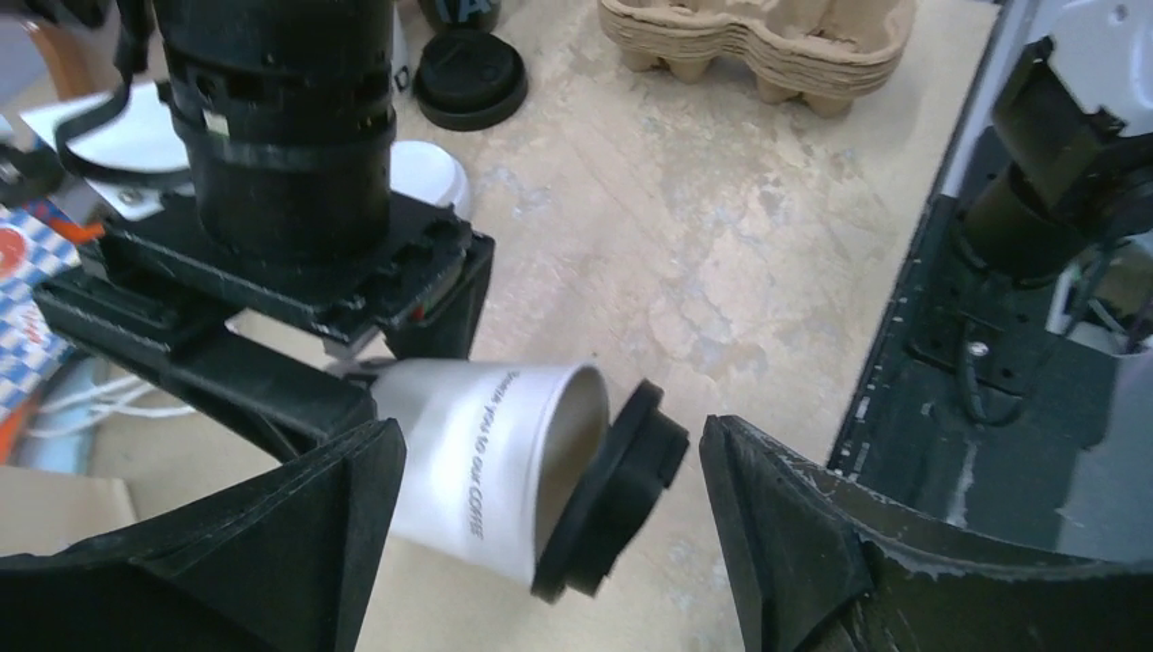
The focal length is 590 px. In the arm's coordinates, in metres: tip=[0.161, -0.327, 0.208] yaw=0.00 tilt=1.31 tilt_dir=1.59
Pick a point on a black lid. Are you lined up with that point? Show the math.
Black lid: at (469, 87)
Where the gripper would land if it went straight down: (574, 484)
Gap right in the picture ~ -0.089 m
Gap up in the picture ~ 0.318 m
Picture right, in the arm's axes = (cos(yaw), sin(yaw)) = (cos(0.00), sin(0.00)) = (1.000, 0.000)
Picture up, in the arm's axes = (-sin(yaw), cos(yaw)) = (0.000, 1.000)
Move = gap right * picture right + gap up * picture up = -0.089 * (1.000, 0.000) + 0.318 * (0.000, 1.000) = (-0.089, 0.318) m
Target = tip + move = (0.161, -0.327) + (-0.089, 0.318) = (0.072, -0.009) m
Distance to move = sqrt((-0.089)**2 + 0.318**2) = 0.330 m
Lined up (within 0.02 m)? 0.330 >= 0.02, so no
